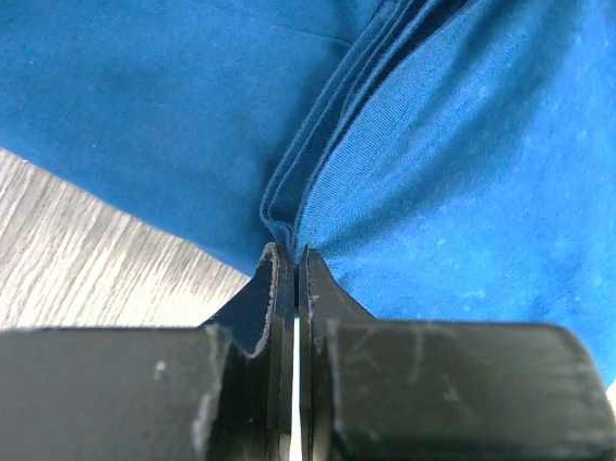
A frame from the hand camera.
The forward distance from the fingertips along the approach axis to the cloth at (420,109) is 3.6 cm.
Compared with the jaws, the cloth at (420,109) is off to the right.
